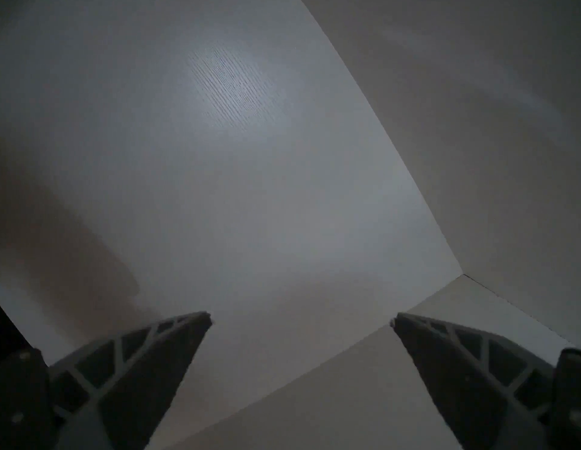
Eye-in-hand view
Between the surface at x=285, y=51 and the surface at x=256, y=380, the nearer to the camera turns out to be the surface at x=285, y=51.
Looking through the camera, the surface at x=528, y=272 is about 28 centimeters away.
distance from the surface at x=362, y=198 to the surface at x=285, y=51 is roughly 24 centimeters
As far as I can tell, the surface at x=362, y=198 is 44 centimeters from the camera.
The camera sees the surface at x=283, y=156 at a depth of 43 centimeters.
The surface at x=389, y=206 lies at roughly 45 centimeters from the camera.
